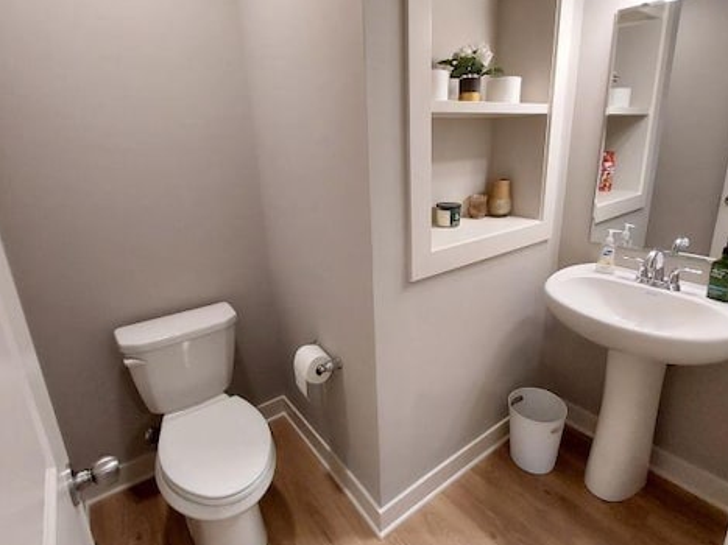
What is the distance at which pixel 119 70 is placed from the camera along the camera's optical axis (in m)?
1.40

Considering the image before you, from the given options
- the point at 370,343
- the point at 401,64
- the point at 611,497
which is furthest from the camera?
the point at 611,497

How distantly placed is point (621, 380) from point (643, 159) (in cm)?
84

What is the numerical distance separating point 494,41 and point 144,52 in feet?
4.52

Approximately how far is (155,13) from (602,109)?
5.65 ft

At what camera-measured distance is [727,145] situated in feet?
4.22

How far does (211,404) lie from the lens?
5.46ft

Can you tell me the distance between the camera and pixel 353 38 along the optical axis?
101cm

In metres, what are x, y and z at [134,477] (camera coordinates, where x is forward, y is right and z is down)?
(1.84, -0.99, 0.88)

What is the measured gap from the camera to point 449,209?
1579 millimetres

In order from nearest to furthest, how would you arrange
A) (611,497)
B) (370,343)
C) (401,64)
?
1. (401,64)
2. (370,343)
3. (611,497)

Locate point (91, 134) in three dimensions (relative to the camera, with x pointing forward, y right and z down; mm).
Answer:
(1406, -960, -492)

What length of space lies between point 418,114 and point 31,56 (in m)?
1.25

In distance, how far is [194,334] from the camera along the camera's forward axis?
1.59 metres

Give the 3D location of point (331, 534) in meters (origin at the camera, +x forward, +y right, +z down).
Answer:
(1.57, -0.12, 0.97)

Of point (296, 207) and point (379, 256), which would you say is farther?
point (296, 207)

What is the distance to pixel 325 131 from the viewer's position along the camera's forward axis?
1239mm

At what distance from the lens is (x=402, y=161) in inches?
45.7

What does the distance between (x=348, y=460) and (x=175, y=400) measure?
2.37 feet

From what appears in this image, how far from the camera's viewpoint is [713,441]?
5.03 ft

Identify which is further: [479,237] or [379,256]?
[479,237]

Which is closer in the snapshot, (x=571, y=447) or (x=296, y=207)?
(x=296, y=207)

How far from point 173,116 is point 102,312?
804 mm
